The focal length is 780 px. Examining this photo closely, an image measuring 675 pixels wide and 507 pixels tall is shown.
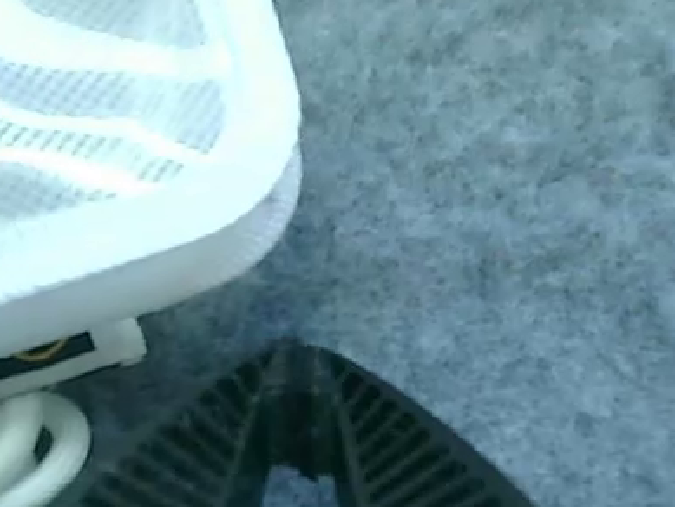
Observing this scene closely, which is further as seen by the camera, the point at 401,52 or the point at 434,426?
the point at 401,52

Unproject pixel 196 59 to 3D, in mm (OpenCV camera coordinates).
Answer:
(-26, -35, 142)

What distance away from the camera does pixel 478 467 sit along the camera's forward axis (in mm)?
98

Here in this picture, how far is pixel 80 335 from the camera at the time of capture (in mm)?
131

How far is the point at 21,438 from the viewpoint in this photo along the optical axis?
0.12m

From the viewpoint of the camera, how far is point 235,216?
0.350ft

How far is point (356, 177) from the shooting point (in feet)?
0.46

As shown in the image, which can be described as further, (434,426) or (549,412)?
(549,412)

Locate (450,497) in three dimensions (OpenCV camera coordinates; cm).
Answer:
(1.3, 2.9, 9.4)

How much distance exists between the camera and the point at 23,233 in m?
0.10

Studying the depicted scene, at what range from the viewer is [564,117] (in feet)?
0.45

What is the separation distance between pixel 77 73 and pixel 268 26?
46 millimetres

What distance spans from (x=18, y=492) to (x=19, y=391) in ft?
0.05

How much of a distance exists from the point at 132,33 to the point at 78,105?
0.02m

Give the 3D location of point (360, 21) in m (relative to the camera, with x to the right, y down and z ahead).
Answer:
(0.004, -0.043, 0.143)

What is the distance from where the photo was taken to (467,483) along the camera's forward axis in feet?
0.31

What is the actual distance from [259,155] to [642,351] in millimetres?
72

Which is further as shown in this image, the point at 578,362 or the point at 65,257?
the point at 578,362

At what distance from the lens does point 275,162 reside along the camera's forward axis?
109mm

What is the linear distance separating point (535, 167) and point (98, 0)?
0.09 metres

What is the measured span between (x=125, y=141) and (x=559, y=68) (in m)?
0.08
